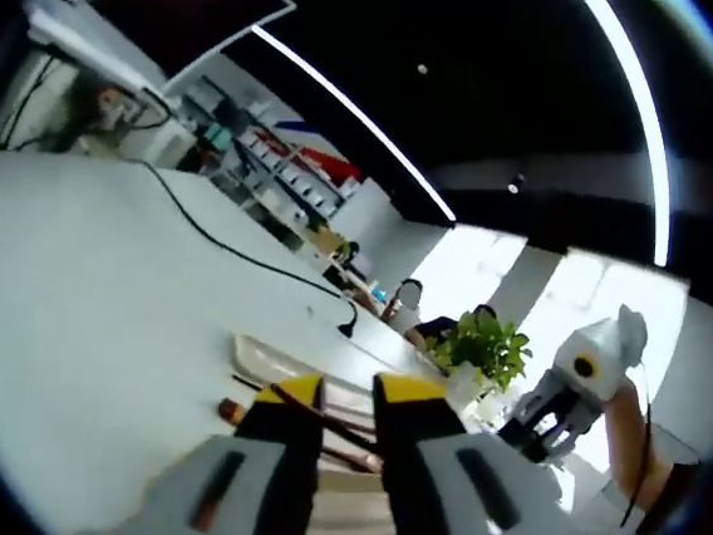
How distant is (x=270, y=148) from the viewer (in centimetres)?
426.8

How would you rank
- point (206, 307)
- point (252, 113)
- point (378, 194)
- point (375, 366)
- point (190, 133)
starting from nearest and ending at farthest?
point (206, 307)
point (375, 366)
point (190, 133)
point (252, 113)
point (378, 194)

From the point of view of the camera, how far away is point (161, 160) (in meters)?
2.328

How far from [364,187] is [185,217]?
195.35 inches

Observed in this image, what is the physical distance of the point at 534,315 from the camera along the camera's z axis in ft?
7.491

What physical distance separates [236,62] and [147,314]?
5.499 meters

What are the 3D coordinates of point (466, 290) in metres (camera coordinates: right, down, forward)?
(1.454, 0.314, 3.252)

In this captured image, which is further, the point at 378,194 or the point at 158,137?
the point at 378,194

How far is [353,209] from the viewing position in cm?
506.0

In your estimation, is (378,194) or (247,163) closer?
(247,163)

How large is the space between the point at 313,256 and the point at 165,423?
275.3 centimetres

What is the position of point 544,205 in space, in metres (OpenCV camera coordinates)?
(2.145, -0.684, 2.367)

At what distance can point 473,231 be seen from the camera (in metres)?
3.837

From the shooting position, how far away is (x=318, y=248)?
2.861 metres

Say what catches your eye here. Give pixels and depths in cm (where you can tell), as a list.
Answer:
- potted plant (486, 344): 87.8 cm
- dark chopstick (333, 427)

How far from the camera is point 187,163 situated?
292.9 centimetres

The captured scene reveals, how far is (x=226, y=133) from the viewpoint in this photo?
2.853m

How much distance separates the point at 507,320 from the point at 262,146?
4694 mm
